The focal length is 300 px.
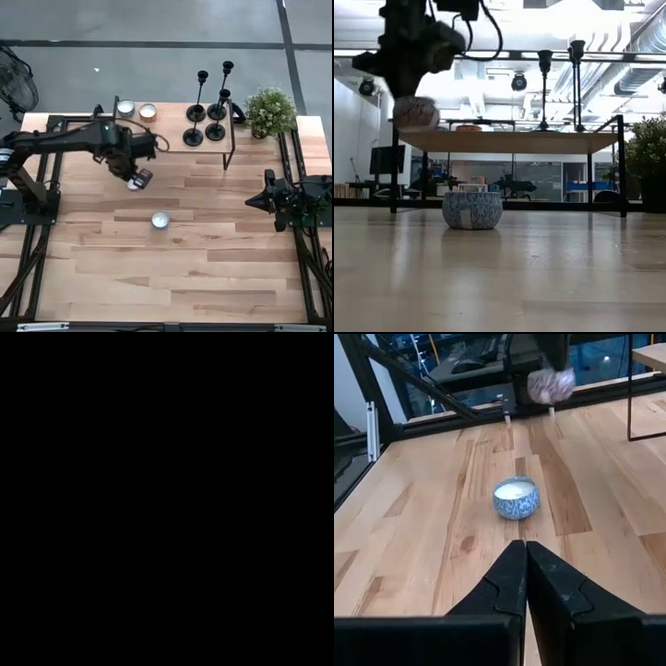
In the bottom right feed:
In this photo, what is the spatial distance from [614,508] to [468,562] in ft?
0.636

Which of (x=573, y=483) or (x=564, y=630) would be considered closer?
(x=564, y=630)

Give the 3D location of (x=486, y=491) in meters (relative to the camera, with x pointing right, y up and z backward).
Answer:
(-0.021, 0.012, -0.476)

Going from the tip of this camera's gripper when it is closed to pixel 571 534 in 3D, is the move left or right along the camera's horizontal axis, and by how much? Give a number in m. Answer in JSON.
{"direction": "right", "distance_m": 0.074}

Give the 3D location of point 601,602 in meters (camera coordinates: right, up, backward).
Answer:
(0.021, -0.021, -0.062)

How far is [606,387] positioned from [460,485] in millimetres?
498

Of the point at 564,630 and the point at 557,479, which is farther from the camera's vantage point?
the point at 557,479

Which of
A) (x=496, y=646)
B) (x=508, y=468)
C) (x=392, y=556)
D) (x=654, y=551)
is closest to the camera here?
(x=496, y=646)

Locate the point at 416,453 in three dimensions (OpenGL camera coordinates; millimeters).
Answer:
(-188, 105, -676)

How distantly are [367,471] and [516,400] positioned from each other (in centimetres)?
38.6

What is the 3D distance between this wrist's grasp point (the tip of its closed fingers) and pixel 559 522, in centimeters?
27.6

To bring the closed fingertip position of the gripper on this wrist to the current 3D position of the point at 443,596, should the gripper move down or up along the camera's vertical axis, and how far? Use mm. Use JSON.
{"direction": "down", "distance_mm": 83}

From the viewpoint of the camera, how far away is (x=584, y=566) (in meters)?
0.309

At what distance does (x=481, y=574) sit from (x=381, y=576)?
0.126m

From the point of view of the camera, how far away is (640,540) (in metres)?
0.324

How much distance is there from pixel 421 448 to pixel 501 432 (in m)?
0.191

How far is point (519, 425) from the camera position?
69.3 centimetres

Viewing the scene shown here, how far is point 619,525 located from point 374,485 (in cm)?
45.1

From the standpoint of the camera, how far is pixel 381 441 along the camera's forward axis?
0.772 meters

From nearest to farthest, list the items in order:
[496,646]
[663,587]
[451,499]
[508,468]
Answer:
[496,646] → [663,587] → [451,499] → [508,468]

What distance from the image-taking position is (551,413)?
27.98 inches

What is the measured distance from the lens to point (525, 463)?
0.529 meters

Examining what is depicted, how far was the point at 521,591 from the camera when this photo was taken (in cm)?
6.7

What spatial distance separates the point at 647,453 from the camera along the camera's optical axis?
0.475 meters

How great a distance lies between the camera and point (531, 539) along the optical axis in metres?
0.363

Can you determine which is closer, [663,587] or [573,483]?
[663,587]

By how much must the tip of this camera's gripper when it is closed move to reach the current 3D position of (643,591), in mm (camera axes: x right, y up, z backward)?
(120, -65, -163)
